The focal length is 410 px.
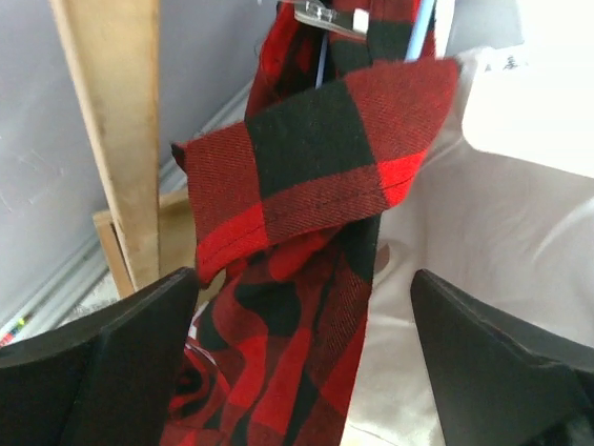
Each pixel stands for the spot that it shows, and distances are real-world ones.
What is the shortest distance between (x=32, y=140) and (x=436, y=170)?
0.982 ft

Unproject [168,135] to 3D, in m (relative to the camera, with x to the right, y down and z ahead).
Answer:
(-0.170, -0.117, 0.549)

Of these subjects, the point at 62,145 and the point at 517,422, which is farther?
the point at 62,145

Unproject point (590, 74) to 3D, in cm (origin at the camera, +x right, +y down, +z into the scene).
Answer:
(10.4, -5.3, 13.9)

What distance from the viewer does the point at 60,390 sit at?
0.066m

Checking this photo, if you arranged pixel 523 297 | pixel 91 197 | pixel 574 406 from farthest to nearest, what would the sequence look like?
pixel 91 197 → pixel 523 297 → pixel 574 406

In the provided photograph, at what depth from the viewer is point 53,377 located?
0.211 feet

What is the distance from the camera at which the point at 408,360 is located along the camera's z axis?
0.232 metres

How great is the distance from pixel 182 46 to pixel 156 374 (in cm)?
39.3

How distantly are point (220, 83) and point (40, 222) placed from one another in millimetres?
301

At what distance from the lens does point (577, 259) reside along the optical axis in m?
0.149

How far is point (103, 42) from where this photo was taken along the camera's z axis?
9.6cm

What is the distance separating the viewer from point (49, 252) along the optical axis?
0.467 metres

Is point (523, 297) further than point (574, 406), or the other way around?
point (523, 297)

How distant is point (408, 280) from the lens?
10.59 inches

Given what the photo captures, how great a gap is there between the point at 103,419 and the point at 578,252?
0.530ft

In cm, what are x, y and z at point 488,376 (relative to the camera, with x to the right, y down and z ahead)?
(3.8, 3.1, 8.0)

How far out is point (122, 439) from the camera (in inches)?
3.45

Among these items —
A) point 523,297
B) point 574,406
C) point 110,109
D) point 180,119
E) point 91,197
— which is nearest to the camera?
point 574,406

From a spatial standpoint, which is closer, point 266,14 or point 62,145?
point 62,145

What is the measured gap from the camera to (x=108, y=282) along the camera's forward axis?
502 mm

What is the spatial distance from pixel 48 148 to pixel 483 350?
0.368 metres

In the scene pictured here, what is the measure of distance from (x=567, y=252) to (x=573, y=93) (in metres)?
0.060
